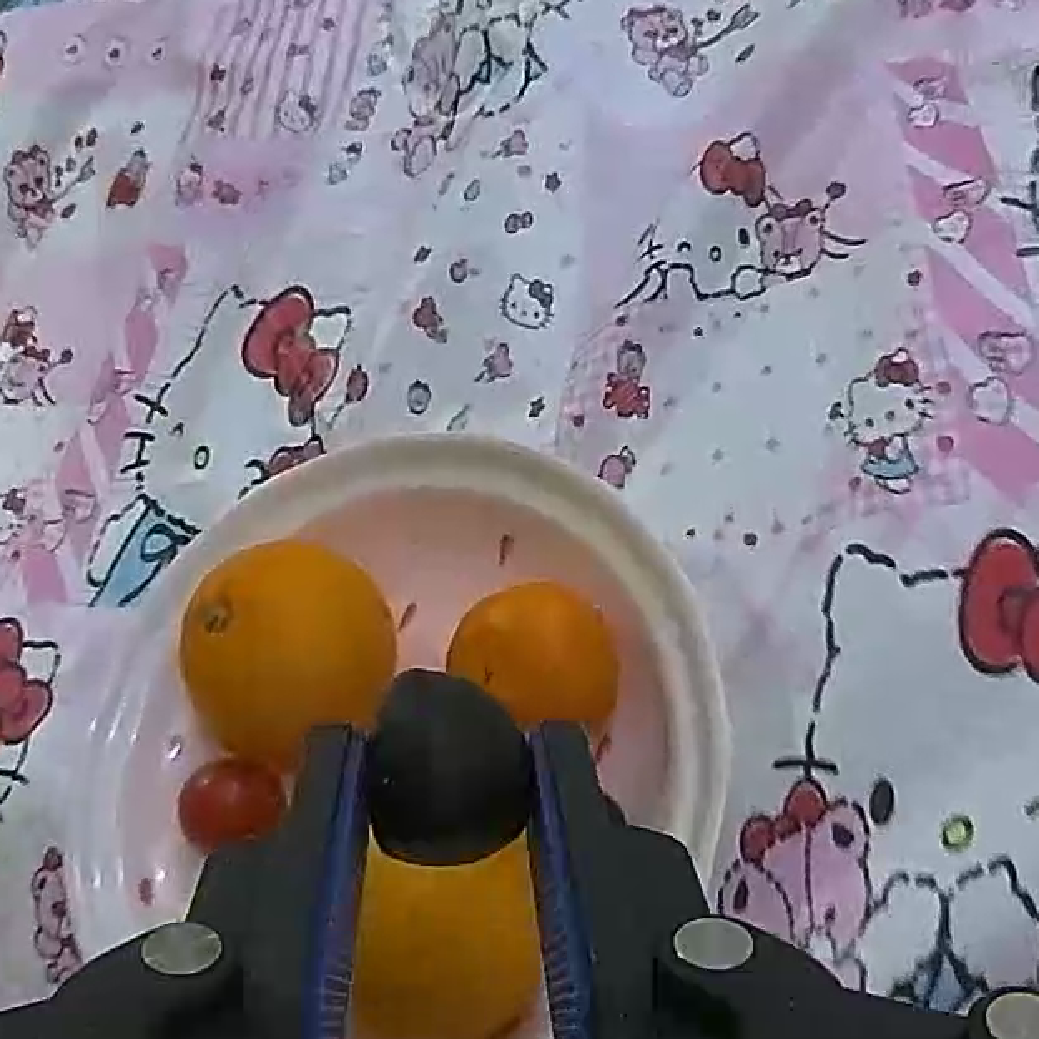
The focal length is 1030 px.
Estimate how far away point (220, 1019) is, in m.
0.072
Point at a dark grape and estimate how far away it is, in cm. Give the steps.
Position in the image: (443, 770)
Edges: (364, 768), (532, 768)
Size in the image = 532 − 364 = 168 px
True size ≈ 1.9 cm
Depth = focal length × true size / size in the image = 1030 × 1.9 / 168 = 11.6 cm
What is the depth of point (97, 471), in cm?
37.9
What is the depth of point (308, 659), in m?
0.257
